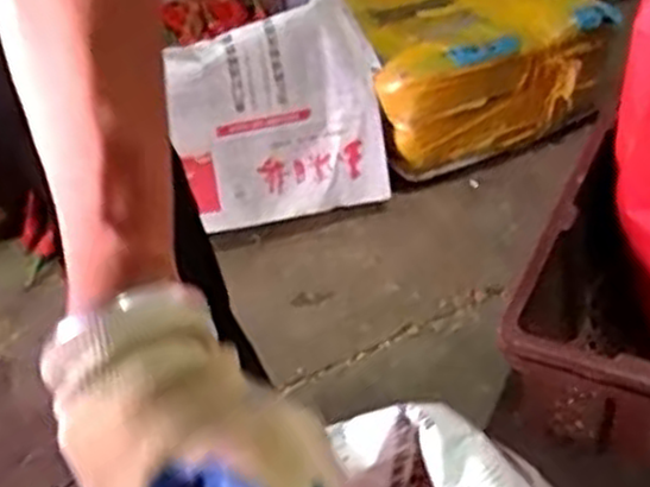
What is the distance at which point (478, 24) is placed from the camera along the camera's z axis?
1.020 metres

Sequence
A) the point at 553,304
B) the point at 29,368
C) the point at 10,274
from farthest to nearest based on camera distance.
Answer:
1. the point at 10,274
2. the point at 29,368
3. the point at 553,304

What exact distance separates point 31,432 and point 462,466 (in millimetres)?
563

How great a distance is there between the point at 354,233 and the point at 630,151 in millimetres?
353

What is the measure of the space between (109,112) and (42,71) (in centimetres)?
3.6

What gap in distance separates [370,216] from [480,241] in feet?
0.467

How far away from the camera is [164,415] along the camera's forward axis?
281mm

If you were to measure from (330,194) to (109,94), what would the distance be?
0.685 m

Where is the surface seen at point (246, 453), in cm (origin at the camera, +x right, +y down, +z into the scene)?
(-2.3, 6.3, 26.9)

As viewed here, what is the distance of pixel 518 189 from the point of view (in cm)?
105.4

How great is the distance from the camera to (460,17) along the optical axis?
3.435ft

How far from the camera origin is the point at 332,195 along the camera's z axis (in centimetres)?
101.2

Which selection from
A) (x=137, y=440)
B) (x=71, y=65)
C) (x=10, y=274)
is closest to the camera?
(x=137, y=440)

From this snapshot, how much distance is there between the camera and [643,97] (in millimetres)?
757

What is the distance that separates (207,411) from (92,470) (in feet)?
0.131

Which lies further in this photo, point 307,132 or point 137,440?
point 307,132

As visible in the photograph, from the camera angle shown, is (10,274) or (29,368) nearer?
(29,368)

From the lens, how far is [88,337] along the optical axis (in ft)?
0.999

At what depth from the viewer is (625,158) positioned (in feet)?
2.522

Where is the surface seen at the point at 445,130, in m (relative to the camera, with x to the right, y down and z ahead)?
(0.140, -0.133, 1.014)

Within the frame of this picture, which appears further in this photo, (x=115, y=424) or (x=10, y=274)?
(x=10, y=274)

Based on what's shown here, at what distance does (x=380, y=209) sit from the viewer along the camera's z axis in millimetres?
1027

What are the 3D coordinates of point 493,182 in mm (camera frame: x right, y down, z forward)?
(206, -75, 1055)
